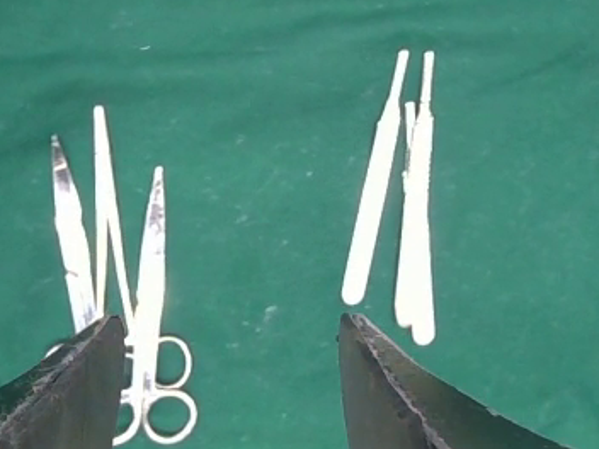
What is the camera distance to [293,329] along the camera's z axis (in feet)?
1.088

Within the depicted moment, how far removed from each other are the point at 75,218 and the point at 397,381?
9.03 inches

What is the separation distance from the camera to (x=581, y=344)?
36.4cm

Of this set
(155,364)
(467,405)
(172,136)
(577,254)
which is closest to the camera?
(467,405)

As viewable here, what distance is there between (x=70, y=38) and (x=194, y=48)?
0.053 metres

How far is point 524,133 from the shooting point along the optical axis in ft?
1.072

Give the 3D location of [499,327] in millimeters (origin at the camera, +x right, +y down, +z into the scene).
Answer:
(104, 54, 352)

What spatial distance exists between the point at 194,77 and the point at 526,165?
0.549 ft

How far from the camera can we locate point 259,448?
0.341 m

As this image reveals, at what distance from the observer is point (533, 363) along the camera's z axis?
36.1 cm

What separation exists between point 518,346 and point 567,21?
0.166m

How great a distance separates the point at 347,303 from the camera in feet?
1.096

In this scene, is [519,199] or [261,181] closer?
[261,181]

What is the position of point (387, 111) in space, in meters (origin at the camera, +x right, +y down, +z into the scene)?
(0.041, -0.053, 0.311)

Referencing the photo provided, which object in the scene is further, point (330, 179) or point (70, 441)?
point (330, 179)

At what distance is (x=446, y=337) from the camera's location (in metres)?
0.348

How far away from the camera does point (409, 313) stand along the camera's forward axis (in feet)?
1.118

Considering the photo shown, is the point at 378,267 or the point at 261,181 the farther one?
the point at 378,267

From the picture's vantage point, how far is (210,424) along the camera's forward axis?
33.3cm

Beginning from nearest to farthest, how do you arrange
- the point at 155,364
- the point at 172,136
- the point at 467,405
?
1. the point at 467,405
2. the point at 172,136
3. the point at 155,364

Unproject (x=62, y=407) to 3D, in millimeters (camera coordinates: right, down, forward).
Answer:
(-35, 27, 98)

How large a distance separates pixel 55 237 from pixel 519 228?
22.7cm

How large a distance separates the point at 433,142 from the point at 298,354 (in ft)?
0.406
